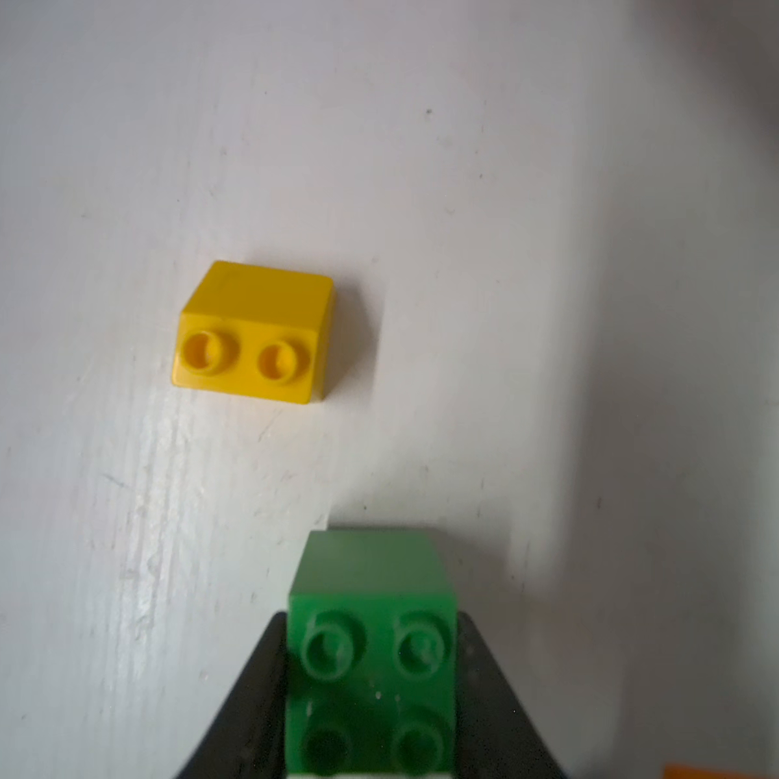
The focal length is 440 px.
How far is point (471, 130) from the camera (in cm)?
12.8
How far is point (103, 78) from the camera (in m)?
0.13
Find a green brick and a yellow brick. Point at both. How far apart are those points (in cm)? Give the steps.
Green brick: pixel (370, 626), depth ≈ 7.7 cm
Yellow brick: pixel (254, 326), depth ≈ 9.8 cm
Gap across the image ≈ 5.8 cm
Depth gap = 9.8 − 7.7 = 2.1 cm
Straight-line distance = √(gap across the image² + depth gap²) = √(5.8² + 2.1²) = 6.2 cm
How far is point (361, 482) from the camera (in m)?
0.12
